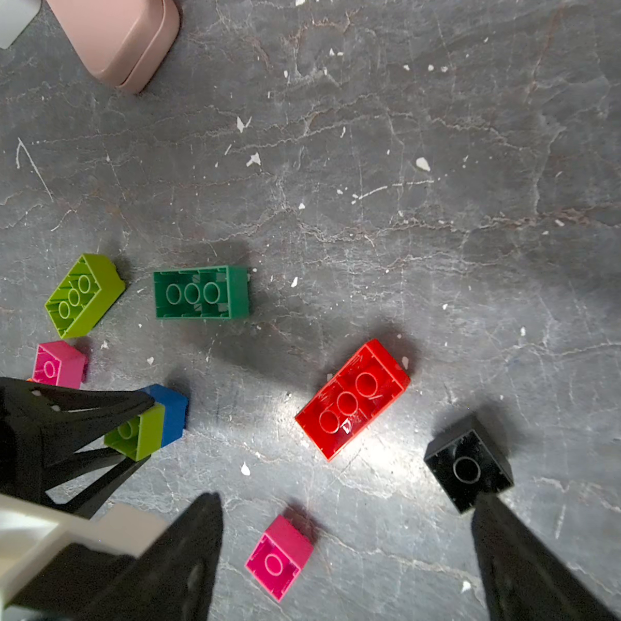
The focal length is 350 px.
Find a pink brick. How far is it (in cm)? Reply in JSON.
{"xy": [283, 552], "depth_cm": 22.2}
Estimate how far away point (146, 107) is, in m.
0.260
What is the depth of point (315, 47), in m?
0.212
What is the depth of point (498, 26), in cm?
17.8
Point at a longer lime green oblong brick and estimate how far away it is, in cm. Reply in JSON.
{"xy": [89, 287], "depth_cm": 26.8}
